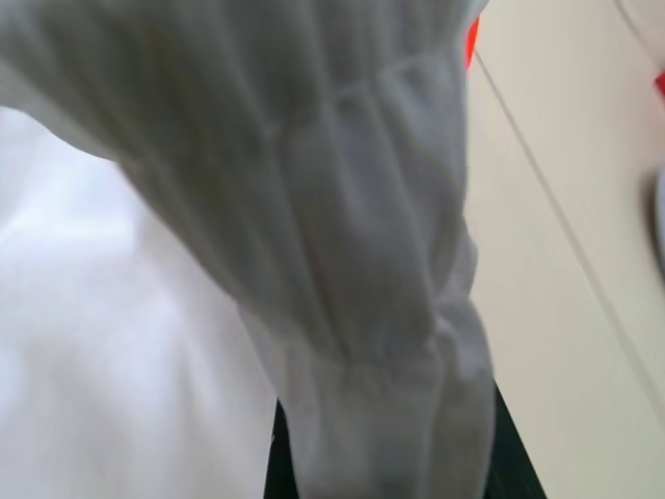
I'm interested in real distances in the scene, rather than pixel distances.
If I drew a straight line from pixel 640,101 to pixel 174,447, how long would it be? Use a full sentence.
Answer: The 3D distance between pixel 640,101 and pixel 174,447 comes to 16.0 in.
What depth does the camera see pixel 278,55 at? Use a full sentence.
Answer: Pixel 278,55 lies at roughly 3.7 in from the camera.
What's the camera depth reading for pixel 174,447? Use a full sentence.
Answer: The depth of pixel 174,447 is 5.2 in.
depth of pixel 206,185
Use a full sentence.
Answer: The distance between the lens and pixel 206,185 is 3.4 in.
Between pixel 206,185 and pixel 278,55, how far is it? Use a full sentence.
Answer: Between pixel 278,55 and pixel 206,185, the distance is 1.4 in.
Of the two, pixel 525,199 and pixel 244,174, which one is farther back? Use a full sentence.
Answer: As for pixel 525,199 and pixel 244,174, the farther away is pixel 525,199.
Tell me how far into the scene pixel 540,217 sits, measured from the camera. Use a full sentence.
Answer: Looking through the camera, pixel 540,217 is about 9.3 in away.
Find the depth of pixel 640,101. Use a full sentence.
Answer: The z-distance from the camera to pixel 640,101 is 12.9 in.
